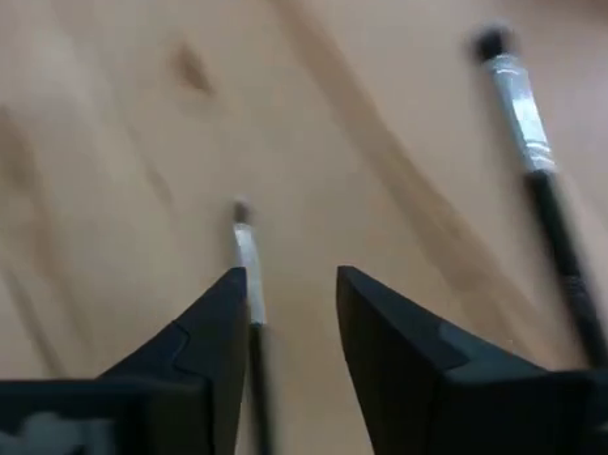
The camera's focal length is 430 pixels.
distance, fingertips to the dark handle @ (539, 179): 9cm.
